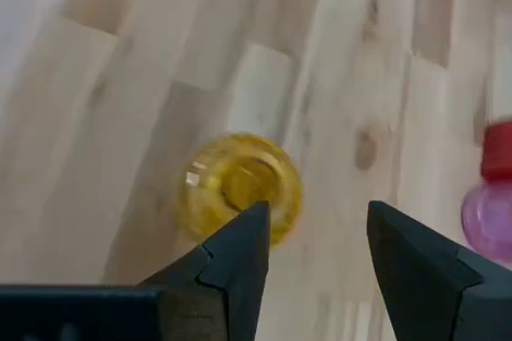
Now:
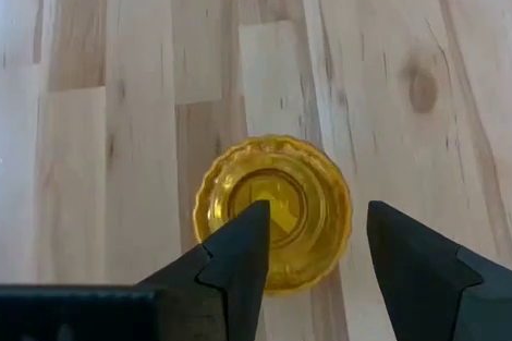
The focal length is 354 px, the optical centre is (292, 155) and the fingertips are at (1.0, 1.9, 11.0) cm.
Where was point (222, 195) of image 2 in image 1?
[216, 169]
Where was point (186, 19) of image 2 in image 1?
[209, 14]
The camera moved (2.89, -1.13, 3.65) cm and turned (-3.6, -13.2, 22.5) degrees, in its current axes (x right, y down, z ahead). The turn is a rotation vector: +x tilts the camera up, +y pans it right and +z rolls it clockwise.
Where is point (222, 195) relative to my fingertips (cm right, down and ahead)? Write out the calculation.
Same point in image 1: (216, 169)
Lens distortion: small
Corrected for the turn = (216, 169) rotated by (3.6, 13.2, -22.5) degrees = (303, 159)
Parallax in x = 303 - 222 = 81 px
Pixels from centre = 303 - 292 = 11 px
Depth = (focal length * move right - pixels from centre * move ahead) / parallax = (354 * 2.89 - 11 * 3.65) / 81 = (1023.06 - 40.15) / 81 = 982.91 / 81 = 12.1 cm
Right of the camera = (x - centre x) * depth / focal length = (222 - 292) * 12.1 / 354 = -2.4 cm
Down from the camera = (y - centre y) * depth / focal length = (195 - 155) * 12.1 / 354 = 1.4 cm
Offset = (right, down, depth) - fingertips = (-2.4, 1.4, 12.1) - (1.0, 1.9, 11.0) = (-3.4, -0.5, 1.1) cm
Is that point where the fingertips would close? maybe
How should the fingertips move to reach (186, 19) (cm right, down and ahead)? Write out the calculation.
Same point in image 1: (209, 14)
Lens distortion: small
Corrected for the turn = (209, 14) rotated by (3.6, 13.2, -22.5) degrees = (239, 21)
Parallax in x = 239 - 186 = 53 px
Pixels from centre = 239 - 292 = -53 px
Depth = (focal length * move right - pixels from centre * move ahead) / parallax = (354 * 2.89 - (-53) * 3.65) / 53 = (1023.06 - (-193.45)) / 53 = 1216.51 / 53 = 23.0 cm
Right of the camera = (x - centre x) * depth / focal length = (186 - 292) * 23.0 / 354 = -6.9 cm
Down from the camera = (y - centre y) * depth / focal length = (19 - 155) * 23.0 / 354 = -8.8 cm
Offset = (right, down, depth) - fingertips = (-6.9, -8.8, 23.0) - (1.0, 1.9, 11.0) = (-7.9, -10.7, 12.0) cm
Is that point where the fingertips would close? no
